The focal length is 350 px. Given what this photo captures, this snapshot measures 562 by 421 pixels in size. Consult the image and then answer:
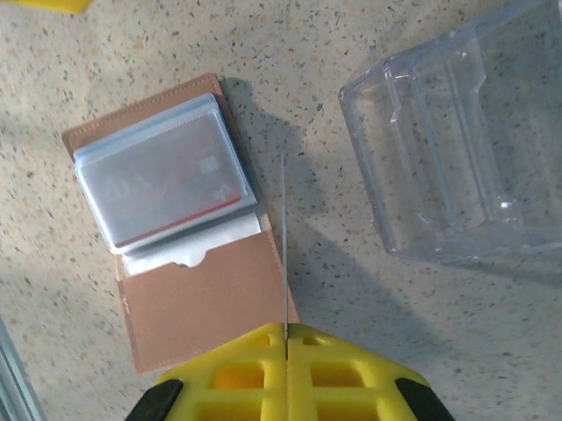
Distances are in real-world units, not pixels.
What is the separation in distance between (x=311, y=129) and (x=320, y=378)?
0.160 meters

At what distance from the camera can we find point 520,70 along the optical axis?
192mm

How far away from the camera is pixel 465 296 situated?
213mm

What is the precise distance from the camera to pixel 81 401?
24.5 cm

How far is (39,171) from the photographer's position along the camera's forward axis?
0.223 metres

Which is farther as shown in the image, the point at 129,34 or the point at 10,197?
the point at 10,197

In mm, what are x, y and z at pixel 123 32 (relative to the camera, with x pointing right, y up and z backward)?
(-96, 110, -206)

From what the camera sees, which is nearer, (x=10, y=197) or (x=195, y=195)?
(x=195, y=195)

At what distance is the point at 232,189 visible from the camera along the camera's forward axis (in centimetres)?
20.1

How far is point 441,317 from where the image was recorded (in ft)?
0.710

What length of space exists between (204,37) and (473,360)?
0.262 m

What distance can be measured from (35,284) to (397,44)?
0.280 m

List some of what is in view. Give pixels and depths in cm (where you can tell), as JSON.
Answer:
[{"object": "clear plastic container", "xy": [457, 140]}, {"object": "card holder", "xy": [202, 303], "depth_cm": 20.4}, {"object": "top sleeve", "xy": [167, 189], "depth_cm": 20.3}]

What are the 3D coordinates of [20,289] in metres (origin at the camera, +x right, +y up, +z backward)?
(-0.182, -0.053, -0.236)

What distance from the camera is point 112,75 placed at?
8.28 inches

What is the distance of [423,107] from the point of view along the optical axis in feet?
0.654

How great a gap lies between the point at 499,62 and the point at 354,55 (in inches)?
3.21

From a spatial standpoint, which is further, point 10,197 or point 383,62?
point 10,197
